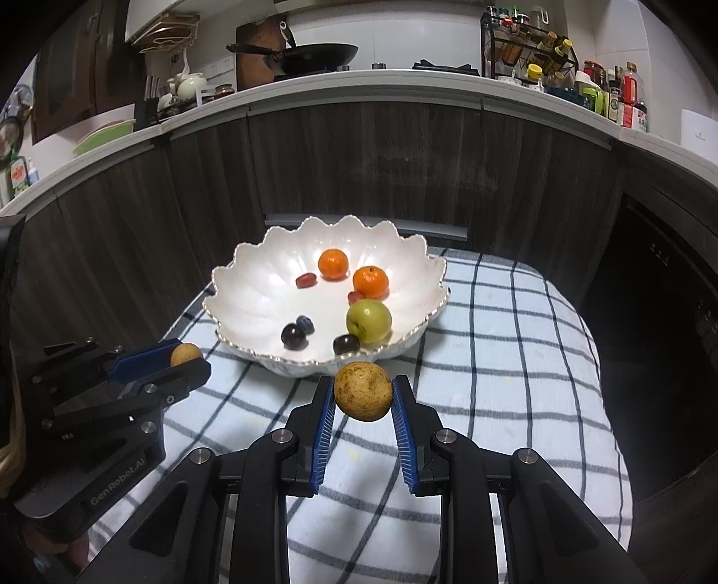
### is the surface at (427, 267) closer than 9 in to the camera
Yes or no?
No.

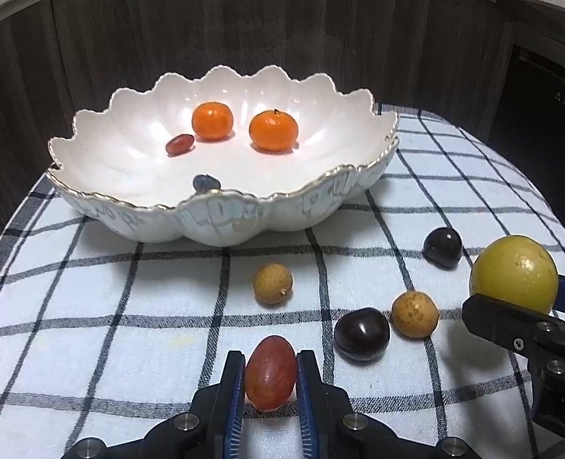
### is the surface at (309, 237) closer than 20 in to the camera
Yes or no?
Yes.

